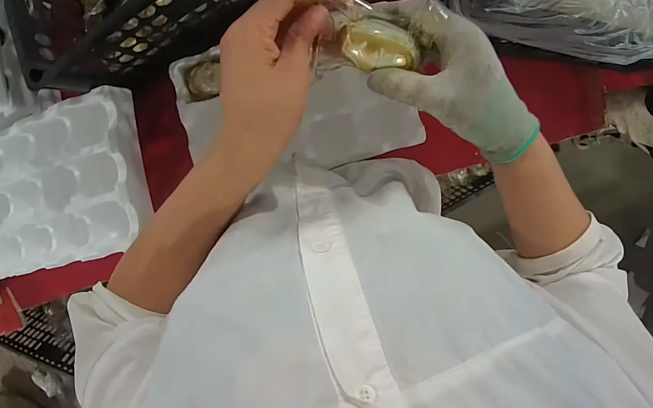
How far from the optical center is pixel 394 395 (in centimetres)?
17.4

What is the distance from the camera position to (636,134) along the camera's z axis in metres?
0.623

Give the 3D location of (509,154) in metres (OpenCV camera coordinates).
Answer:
(0.134, -0.038, 0.262)

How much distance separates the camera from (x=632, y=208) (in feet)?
4.595

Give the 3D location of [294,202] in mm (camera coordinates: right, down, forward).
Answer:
(-26, -1, 310)

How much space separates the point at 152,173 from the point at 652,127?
3.176 ft

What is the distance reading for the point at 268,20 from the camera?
0.716 feet

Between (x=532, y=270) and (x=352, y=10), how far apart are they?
279 millimetres

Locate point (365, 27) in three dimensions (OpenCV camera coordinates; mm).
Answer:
(23, -119, 244)

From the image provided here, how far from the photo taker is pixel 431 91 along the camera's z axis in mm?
244

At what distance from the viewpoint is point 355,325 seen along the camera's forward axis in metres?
0.197

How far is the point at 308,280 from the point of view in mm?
219

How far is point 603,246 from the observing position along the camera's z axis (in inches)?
11.58

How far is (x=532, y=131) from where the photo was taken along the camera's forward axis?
9.94 inches
